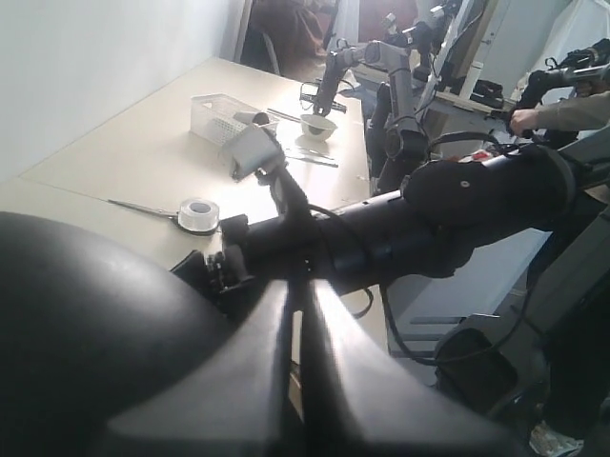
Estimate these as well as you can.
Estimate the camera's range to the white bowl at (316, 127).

1.283 meters

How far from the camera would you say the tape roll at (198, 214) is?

0.767 meters

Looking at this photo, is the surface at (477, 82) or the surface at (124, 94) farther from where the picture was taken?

the surface at (477, 82)

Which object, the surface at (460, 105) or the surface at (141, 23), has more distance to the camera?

the surface at (460, 105)

